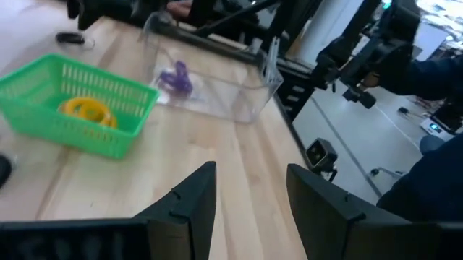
- To close up the space between the gripper and the orange-yellow coiled keychain at column 84, row 107, which way should the gripper move sideways?
= left
- In which vertical direction, as seen in the image, should the gripper move to get closer to the small green basket at column 56, row 79?
= up
- What displacement of the orange-yellow coiled keychain at column 84, row 107, in camera-frame left/right, up/down and forward/back, would make it coincide with the small green basket at column 56, row 79? In cm, please.
= 5.3 to the left, 4.4 up, 2.0 forward
